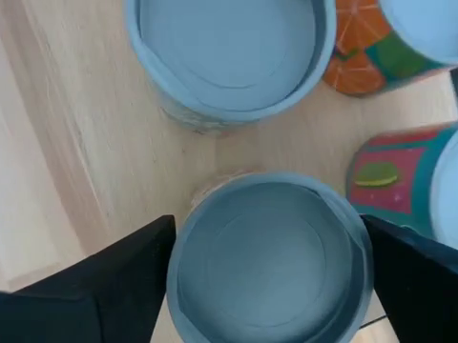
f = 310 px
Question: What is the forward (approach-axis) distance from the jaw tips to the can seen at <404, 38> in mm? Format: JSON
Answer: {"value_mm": 20}

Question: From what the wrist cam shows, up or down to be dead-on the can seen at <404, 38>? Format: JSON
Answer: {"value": "up"}

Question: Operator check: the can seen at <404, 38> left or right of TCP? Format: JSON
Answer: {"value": "right"}

